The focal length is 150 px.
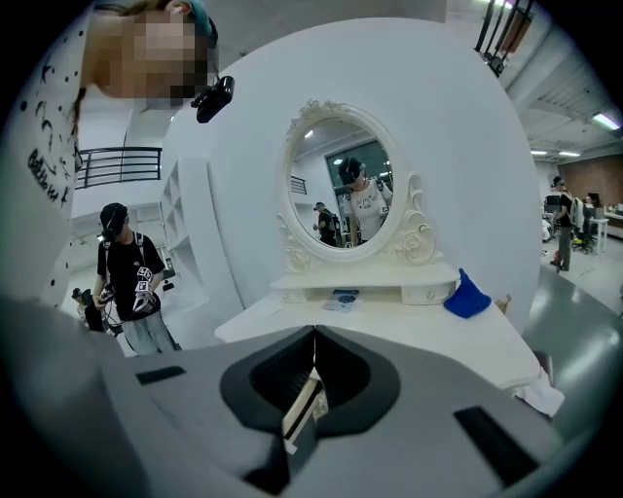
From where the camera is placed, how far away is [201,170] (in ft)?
3.070

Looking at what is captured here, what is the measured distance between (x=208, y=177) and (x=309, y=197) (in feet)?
3.279

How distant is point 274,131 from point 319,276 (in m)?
0.773

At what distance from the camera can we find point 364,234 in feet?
1.886

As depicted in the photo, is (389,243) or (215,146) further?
(215,146)

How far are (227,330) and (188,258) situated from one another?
1.316 m

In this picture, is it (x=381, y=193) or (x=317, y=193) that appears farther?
(x=317, y=193)

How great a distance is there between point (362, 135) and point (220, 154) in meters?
1.028

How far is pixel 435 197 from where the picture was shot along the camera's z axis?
40.6 centimetres

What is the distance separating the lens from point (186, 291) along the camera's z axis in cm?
126.3

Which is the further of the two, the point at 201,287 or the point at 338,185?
the point at 201,287

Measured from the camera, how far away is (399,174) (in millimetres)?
435

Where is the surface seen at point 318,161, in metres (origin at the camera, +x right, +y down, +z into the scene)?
(0.020, -0.393, 0.589)

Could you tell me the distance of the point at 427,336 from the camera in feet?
0.925

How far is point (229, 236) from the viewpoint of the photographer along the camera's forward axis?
1.014 meters

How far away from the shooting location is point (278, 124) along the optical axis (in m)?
0.610

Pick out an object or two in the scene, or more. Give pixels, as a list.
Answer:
- oval mirror (350, 185)
- thin pale strip (305, 418)

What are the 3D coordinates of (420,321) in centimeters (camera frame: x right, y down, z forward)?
(29.6, 19.7, 33.7)
